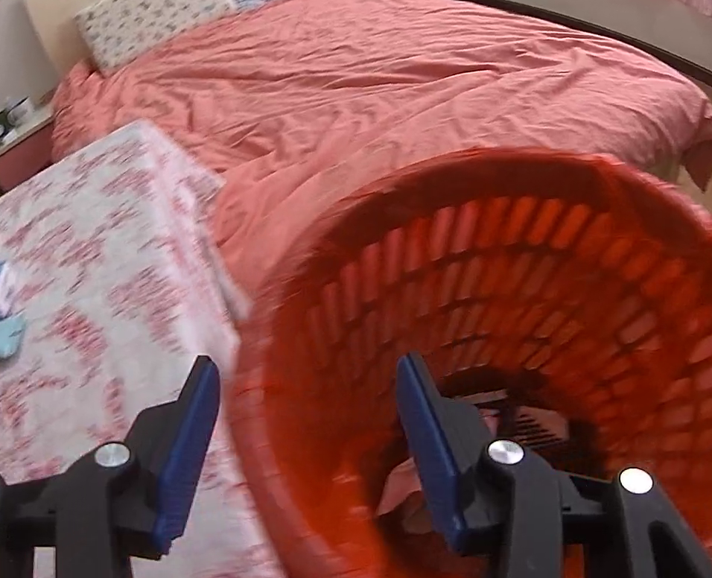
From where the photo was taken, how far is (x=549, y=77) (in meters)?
0.80

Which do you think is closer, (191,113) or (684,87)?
(684,87)

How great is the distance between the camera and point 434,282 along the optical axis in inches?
13.08

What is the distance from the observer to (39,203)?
355mm

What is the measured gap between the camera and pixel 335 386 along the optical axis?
0.29 metres

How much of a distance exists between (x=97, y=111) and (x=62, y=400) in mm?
1409

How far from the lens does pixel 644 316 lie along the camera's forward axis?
269 millimetres

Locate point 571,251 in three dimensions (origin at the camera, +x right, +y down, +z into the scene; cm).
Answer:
(15.3, -2.4, 29.8)

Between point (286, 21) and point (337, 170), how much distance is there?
1.10 m

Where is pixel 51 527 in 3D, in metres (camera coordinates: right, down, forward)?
(-0.051, 0.043, 0.059)

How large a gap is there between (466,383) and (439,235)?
0.572 feet

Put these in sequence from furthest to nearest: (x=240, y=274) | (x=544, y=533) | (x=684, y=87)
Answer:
(x=684, y=87) > (x=240, y=274) > (x=544, y=533)

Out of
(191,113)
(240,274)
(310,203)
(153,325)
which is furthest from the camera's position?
(191,113)

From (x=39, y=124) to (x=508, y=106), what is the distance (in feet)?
5.92

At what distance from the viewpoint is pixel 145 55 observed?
61.85 inches

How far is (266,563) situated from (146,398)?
0.10 m

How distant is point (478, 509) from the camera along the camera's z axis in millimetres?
71

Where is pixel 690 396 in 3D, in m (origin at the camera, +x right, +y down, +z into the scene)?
(0.206, 0.068, 0.220)

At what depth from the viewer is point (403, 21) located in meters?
1.22

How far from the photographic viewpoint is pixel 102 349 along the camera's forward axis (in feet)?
0.71

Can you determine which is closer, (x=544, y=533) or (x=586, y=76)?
(x=544, y=533)

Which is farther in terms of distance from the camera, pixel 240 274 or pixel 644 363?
pixel 240 274

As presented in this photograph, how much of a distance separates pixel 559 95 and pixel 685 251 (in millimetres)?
664
